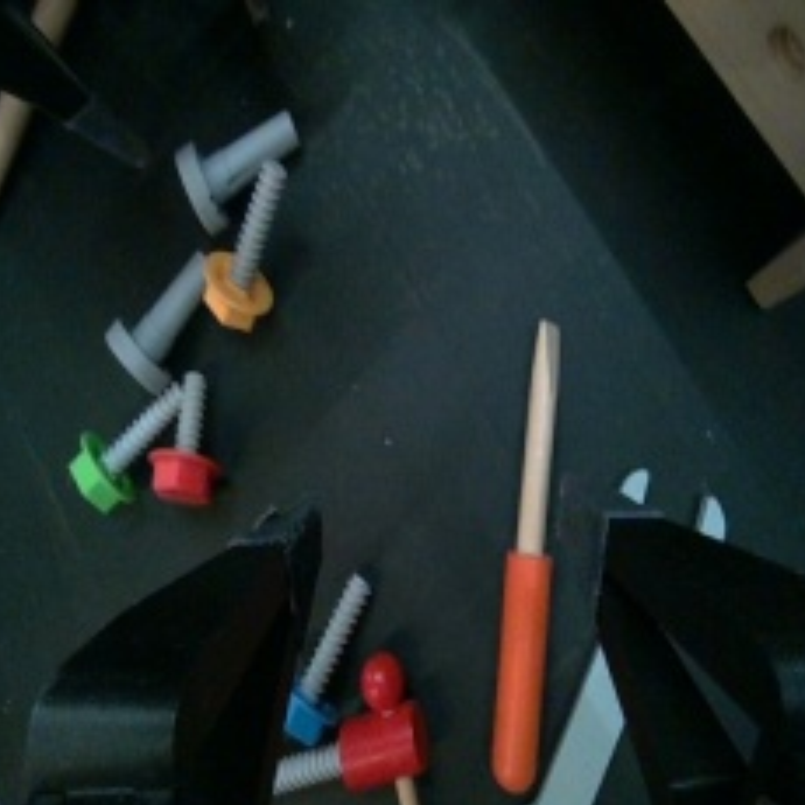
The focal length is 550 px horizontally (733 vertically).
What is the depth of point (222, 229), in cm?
28.3
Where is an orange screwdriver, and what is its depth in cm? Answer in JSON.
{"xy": [530, 572], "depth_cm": 23.9}
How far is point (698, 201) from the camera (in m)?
0.239
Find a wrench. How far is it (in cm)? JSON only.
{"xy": [589, 743], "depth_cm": 23.9}
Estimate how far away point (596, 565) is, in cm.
12.6
